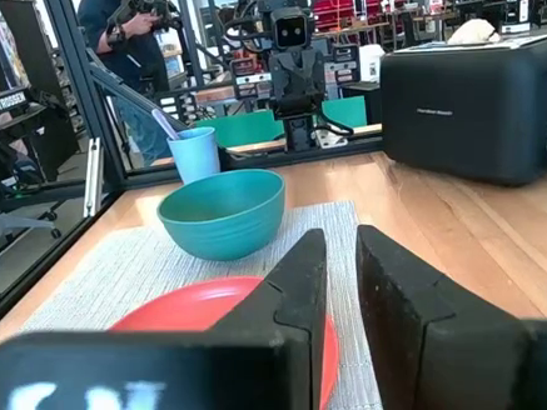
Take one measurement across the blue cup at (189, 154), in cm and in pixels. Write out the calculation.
Real size ≈ 7.2 cm
Endpoints: (174, 160), (217, 146)
Size in the image = √((217 − 174)² + (160 − 146)²) = 45 px
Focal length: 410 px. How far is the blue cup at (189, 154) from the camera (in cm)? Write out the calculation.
Depth = focal length × real size / size in the image = 410 × 7.2 / 45 = 65.6 cm
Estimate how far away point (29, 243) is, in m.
3.107
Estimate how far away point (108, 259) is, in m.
0.531
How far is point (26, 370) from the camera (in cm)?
3.5
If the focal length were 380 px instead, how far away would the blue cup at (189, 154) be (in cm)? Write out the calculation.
Depth = focal length × real size / size in the image = 380 × 7.2 / 45 = 60.8 cm
